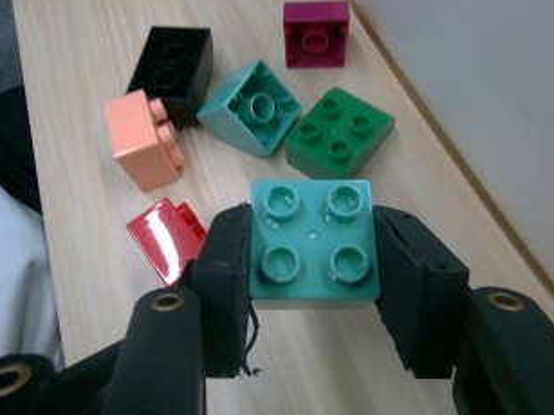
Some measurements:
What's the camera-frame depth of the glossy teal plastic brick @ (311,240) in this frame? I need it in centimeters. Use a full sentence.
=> From the lens, the glossy teal plastic brick @ (311,240) is about 10.4 centimetres away.
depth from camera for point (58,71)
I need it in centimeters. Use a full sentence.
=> Point (58,71) is at a depth of 22.7 centimetres.
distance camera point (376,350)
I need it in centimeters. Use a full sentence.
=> The z-distance from the camera to point (376,350) is 15.1 centimetres.
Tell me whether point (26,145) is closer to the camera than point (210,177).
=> No.
